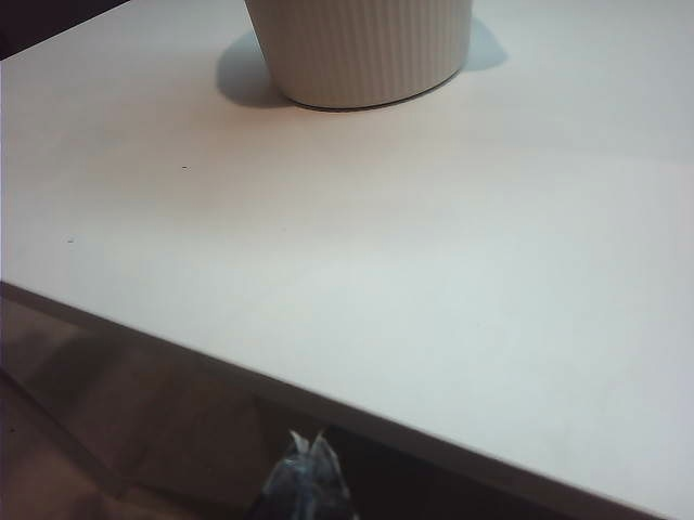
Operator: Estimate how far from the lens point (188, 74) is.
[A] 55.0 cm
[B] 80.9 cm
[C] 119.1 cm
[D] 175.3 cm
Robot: [A]
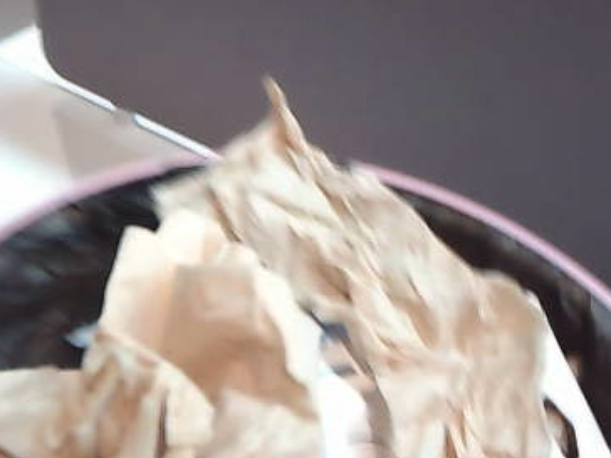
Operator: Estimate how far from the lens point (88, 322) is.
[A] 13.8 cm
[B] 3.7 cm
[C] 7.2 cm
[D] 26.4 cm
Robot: [D]
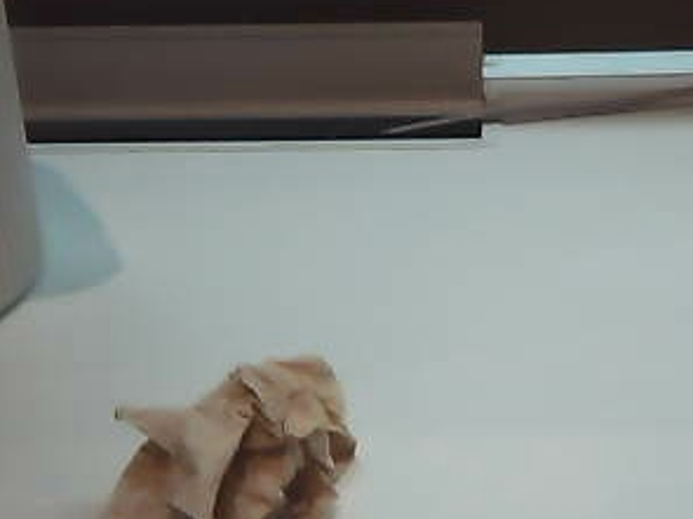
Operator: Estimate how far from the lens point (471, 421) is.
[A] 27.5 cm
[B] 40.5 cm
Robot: [B]
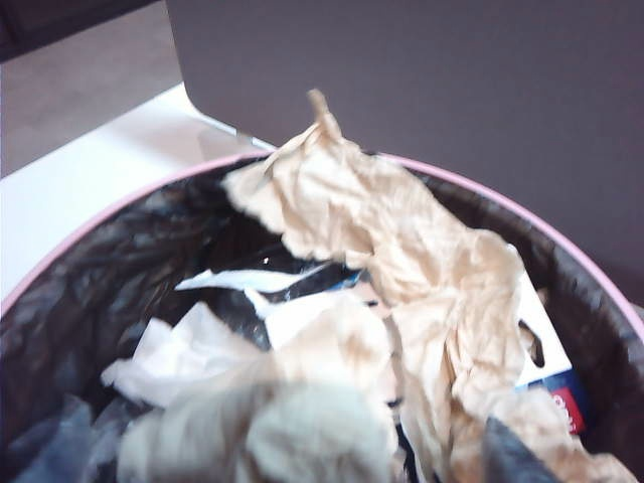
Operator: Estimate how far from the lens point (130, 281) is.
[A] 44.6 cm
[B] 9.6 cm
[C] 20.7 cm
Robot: [C]
